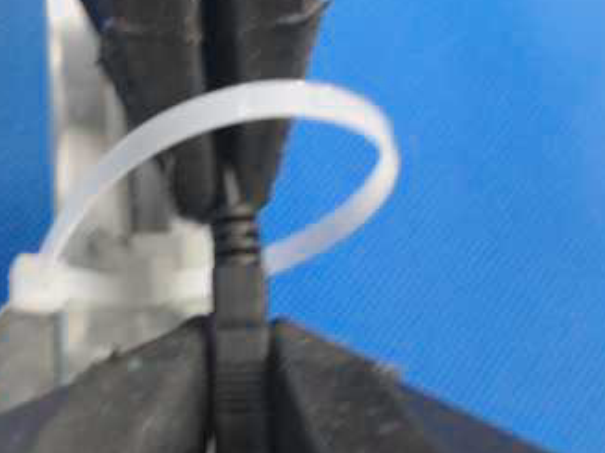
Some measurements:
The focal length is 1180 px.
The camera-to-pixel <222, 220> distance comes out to 155 mm.
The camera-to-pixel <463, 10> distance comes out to 246 mm.
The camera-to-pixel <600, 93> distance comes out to 239 mm.
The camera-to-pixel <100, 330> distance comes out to 171 mm.
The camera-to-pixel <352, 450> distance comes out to 89 mm.
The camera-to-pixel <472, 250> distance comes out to 219 mm.
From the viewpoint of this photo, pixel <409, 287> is 214 mm away.
